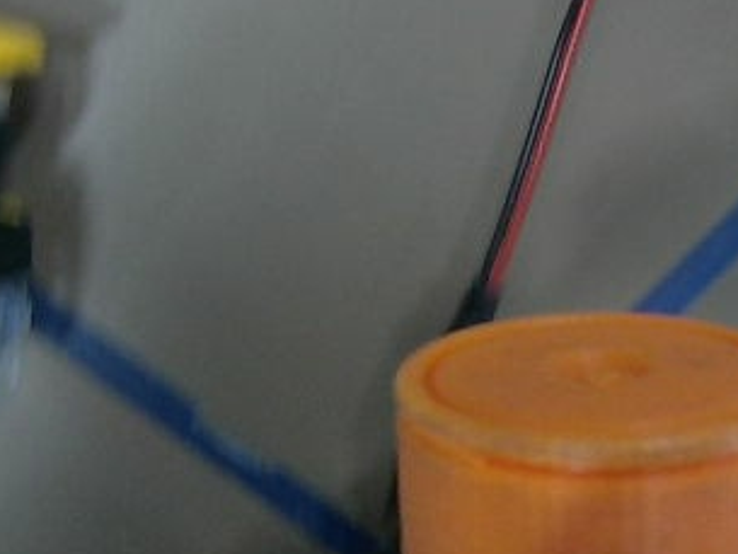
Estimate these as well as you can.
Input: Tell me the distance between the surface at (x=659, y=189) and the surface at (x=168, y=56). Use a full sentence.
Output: The distance separating the surface at (x=659, y=189) and the surface at (x=168, y=56) is roughly 11.0 cm.
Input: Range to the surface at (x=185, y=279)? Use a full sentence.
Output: In camera coordinates, the surface at (x=185, y=279) has a depth of 24.9 cm.
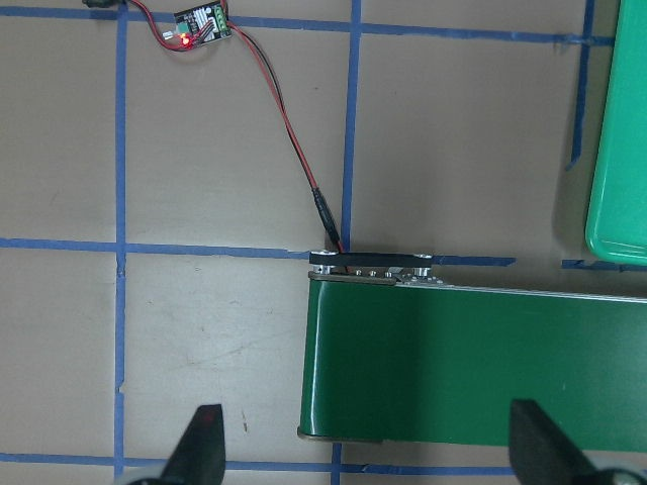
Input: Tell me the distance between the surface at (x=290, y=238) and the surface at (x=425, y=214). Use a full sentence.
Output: The distance separating the surface at (x=290, y=238) and the surface at (x=425, y=214) is roughly 14.7 cm.
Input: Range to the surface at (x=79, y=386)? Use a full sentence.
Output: In camera coordinates, the surface at (x=79, y=386) has a depth of 50.9 cm.
